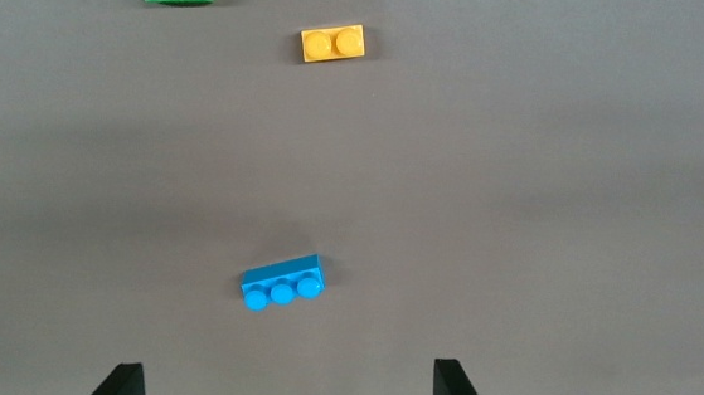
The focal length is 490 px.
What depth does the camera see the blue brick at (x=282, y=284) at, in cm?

Maybe 57.0cm.

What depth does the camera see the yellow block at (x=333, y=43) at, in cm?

Maybe 50.0cm.

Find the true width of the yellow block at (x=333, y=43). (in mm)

Somewhere near 32mm.

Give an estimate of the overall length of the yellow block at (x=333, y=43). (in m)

Estimated 0.065m.

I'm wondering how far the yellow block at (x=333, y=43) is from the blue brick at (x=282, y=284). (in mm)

They're about 277mm apart.

